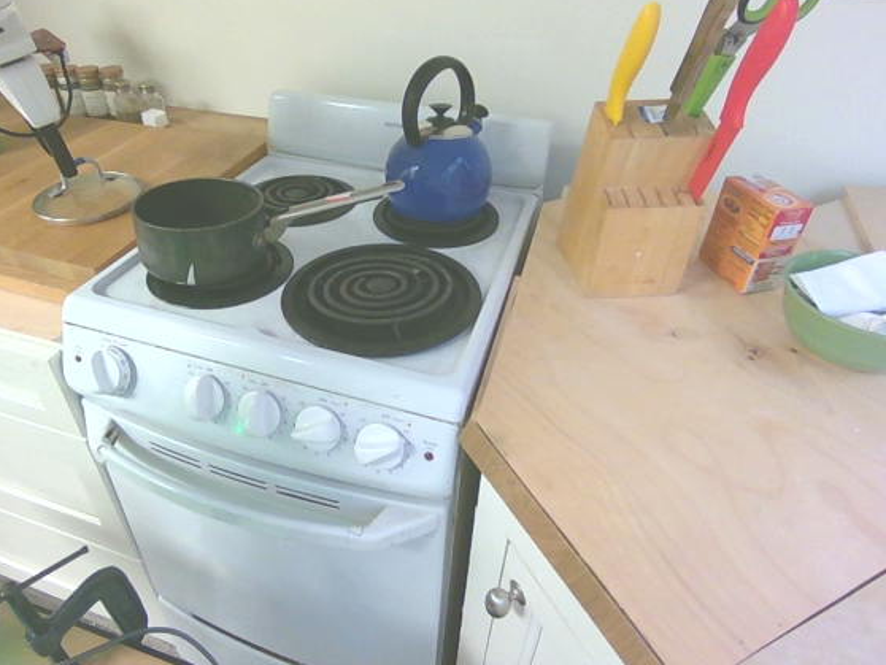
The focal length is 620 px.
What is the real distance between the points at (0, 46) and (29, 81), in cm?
4.5
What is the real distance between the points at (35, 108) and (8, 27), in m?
0.096
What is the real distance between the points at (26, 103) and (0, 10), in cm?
11.3
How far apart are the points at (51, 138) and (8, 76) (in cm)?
10.5
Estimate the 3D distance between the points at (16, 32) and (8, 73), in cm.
5.1
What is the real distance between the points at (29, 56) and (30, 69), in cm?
1.8
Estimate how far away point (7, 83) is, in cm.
73.0
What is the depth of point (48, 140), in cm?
82.0
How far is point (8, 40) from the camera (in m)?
0.723
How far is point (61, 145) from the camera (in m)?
0.835
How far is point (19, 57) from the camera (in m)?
0.733
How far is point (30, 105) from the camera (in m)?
0.751
